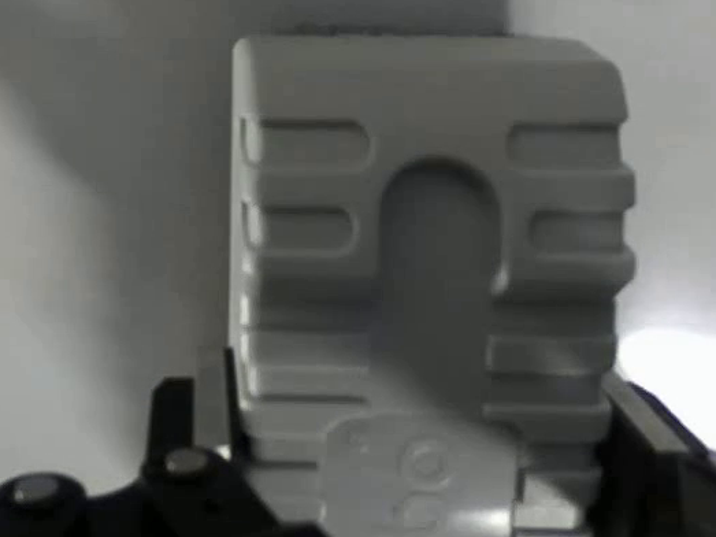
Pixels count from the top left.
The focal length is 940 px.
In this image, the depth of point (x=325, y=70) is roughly 0.139 m.
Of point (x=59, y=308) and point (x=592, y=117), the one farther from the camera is point (x=59, y=308).
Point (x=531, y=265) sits 0.142 m from the camera.
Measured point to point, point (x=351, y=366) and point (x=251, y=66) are 0.048 m apart.
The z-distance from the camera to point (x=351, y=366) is 0.143 m.
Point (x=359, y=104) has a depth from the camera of 0.139 m.
